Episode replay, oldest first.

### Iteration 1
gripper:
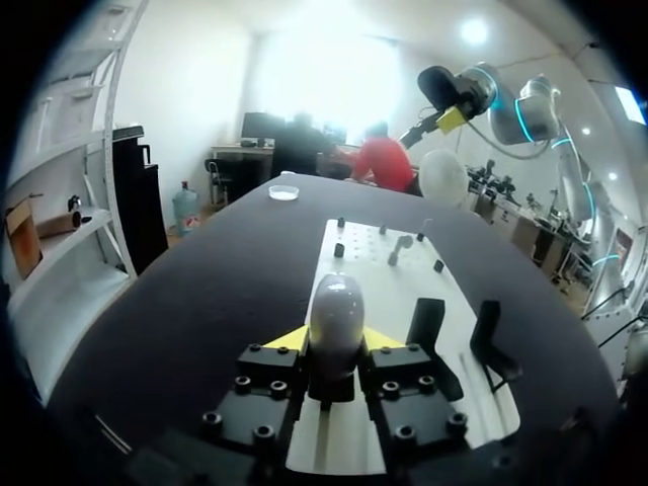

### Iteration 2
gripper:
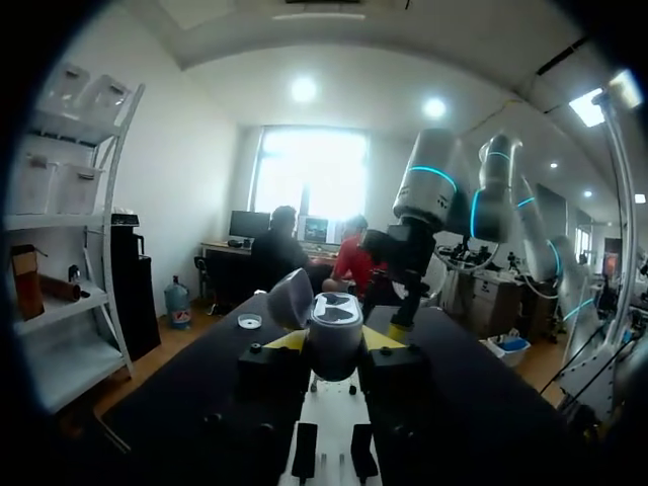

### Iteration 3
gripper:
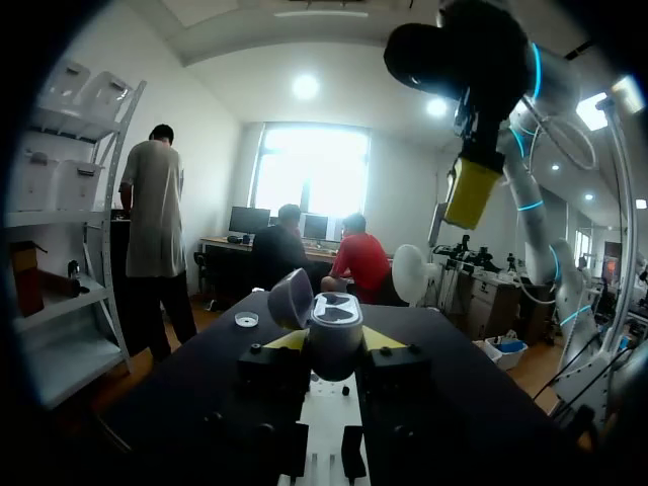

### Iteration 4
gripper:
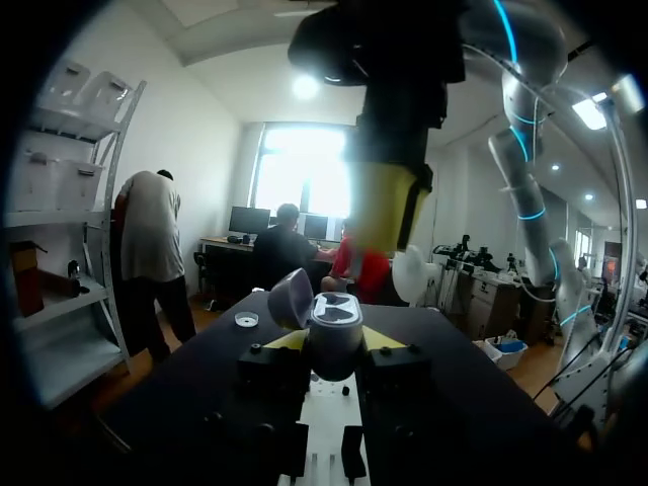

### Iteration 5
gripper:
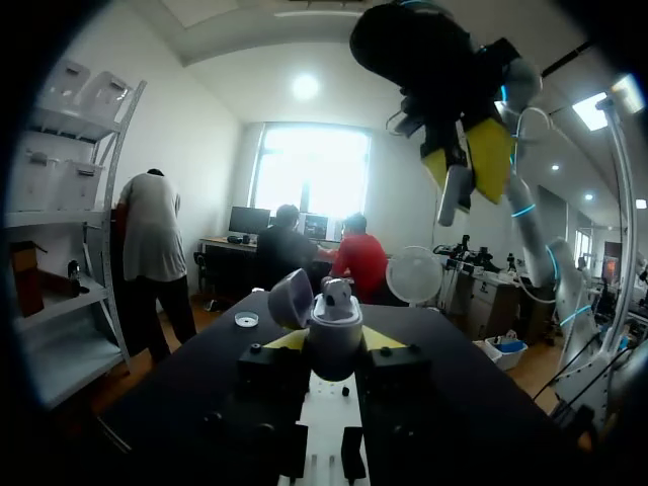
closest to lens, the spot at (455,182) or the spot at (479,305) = the spot at (455,182)
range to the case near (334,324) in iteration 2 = 8.9 centimeters
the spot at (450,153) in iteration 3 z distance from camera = 269.2 centimeters
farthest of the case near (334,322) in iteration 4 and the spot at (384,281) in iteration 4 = the spot at (384,281) in iteration 4
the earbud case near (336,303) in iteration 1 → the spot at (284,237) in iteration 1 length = 19.2 centimeters
